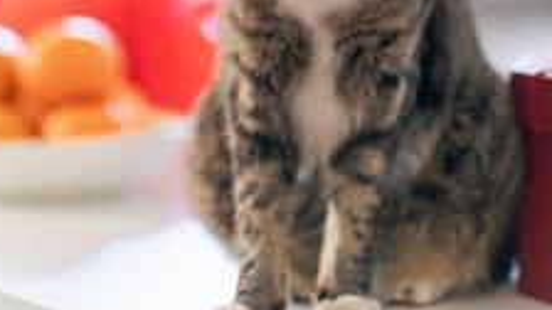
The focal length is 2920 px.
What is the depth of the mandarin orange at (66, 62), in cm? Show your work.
Opposite edges: (20, 63), (124, 64)
True size ≈ 7.0 cm
Size in the image = √((124 - 20)² + (64 - 63)²) = 104 px
Depth = focal length · true size / size in the image = 2920 · 7.0 / 104 = 196.5 cm
